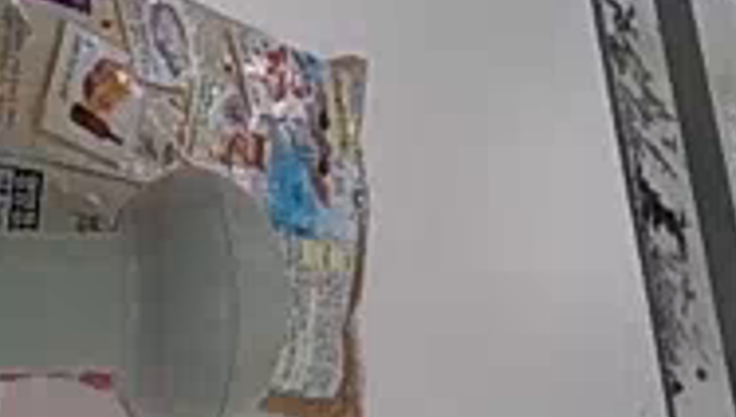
is the point at [714, 186] behind the bag located at [104, 88] depth-wise
(yes/no)
Answer: Yes.
From where this photo was taken, how far away is the point at [529, 308]? Roughly is fine.
Answer: Roughly 21 in.
i need the depth for the point at [301, 391]
Roughly is fine.
Answer: Roughly 13 in.
Which has the larger depth value, the point at [273, 123] or the point at [53, 190]?
Answer: The point at [273, 123].
Tell me the distance between the camera and the point at [596, 155]. Roughly is fine.
Answer: Roughly 25 in.
Distance of the point at [714, 186] relative to the bag located at [104, 88]? Roughly is fine.
Answer: Roughly 118 in.
